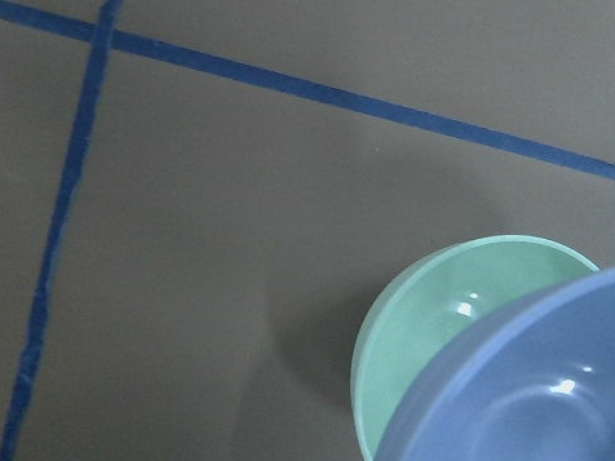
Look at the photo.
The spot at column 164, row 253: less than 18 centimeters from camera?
no
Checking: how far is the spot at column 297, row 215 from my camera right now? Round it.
around 33 centimeters
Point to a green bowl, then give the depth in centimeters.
column 447, row 318, 34 centimeters
